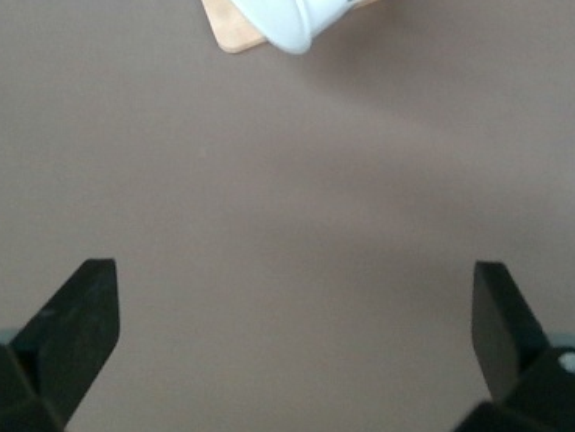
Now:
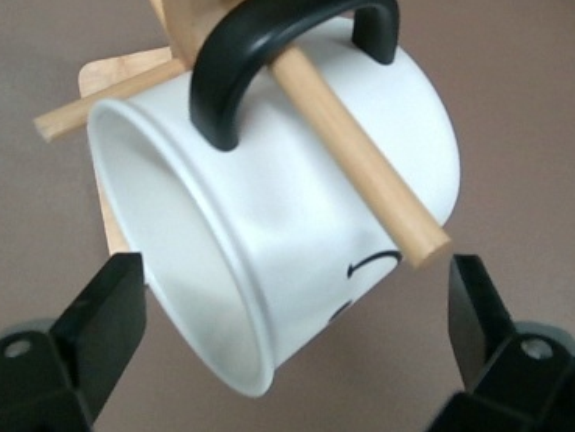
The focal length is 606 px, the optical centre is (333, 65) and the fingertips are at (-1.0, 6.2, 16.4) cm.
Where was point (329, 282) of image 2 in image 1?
out of view
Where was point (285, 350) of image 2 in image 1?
[316, 13]
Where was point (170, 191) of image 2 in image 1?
out of view
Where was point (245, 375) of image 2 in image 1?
[293, 36]
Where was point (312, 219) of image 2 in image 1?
out of view
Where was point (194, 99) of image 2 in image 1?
out of view
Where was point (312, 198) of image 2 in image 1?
out of view
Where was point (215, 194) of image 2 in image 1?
out of view
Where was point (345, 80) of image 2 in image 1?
out of view
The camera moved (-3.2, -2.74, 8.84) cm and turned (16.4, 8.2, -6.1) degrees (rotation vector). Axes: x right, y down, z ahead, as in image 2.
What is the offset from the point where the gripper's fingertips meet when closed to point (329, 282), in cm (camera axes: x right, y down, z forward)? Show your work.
In image 1: out of view, so can't triangulate
Depth ≈ 15.9 cm
Right of the camera = (x - centre x) × depth / focal length = (329 - 333) × 15.9 / 606 = -0.1 cm
Down from the camera = (y - centre y) × depth / focal length = (282 - 65) × 15.9 / 606 = 5.7 cm
Offset = (right, down, depth) - fingertips = (-0.1, 5.7, 15.9) - (-1.0, 6.2, 16.4) = (0.9, -0.5, -0.5) cm
Between the fingers? yes
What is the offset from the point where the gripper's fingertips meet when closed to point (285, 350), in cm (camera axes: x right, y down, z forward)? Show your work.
In image 1: (316, 13)
Lens distortion: small
Without the rotation = (316, 13) rotated by (-16.4, -8.2, 6.1) degrees = (223, 182)
Shift in y = 182 - 350 = -168 px
Pixels from centre = 182 - 65 = 117 px
Depth = (focal length × move down - pixels from centre × move ahead) / shift = (606 × (-2.74) - 117 × 8.84) / (-168) = (-1660.44 - 1034.28) / (-168) = -2694.72 / (-168) = 16.0 cm
Right of the camera = (x - centre x) × depth / focal length = (285 - 333) × 16.0 / 606 = -1.3 cm
Down from the camera = (y - centre y) × depth / focal length = (350 - 65) × 16.0 / 606 = 7.5 cm
Offset = (right, down, depth) - fingertips = (-1.3, 7.5, 16.0) - (-1.0, 6.2, 16.4) = (-0.3, 1.3, -0.4) cm
Between the fingers? maybe
